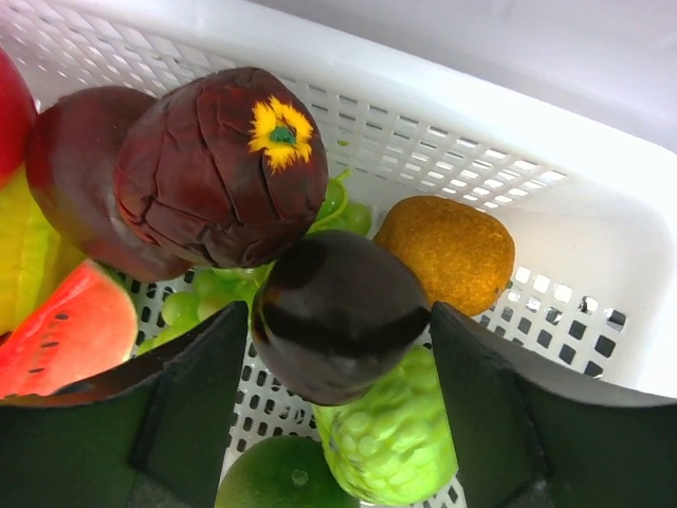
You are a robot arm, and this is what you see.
Question: Turn the image upside down: which of the dark purple fruit located at (339,319) or the lime would now appear higher?
Answer: the lime

Question: With the camera turning rightward, would whatever is at the centre of the current view leave the shot earlier or later than the basket located at (592,243)?
Answer: earlier

Question: After a pan to centre the basket located at (592,243) that goes twice as far as needed, on which side of centre does the basket located at (592,243) end up, right or left?
Answer: left

Question: Discarding the one that sits higher in the picture, which of the dark purple fruit located at (339,319) or the maroon fruit located at (222,164) is kept?
Answer: the dark purple fruit

Question: Turn the image a quarter turn anticlockwise: which of the lime or the maroon fruit located at (222,164) is then nearer the right-hand edge?
Answer: the lime

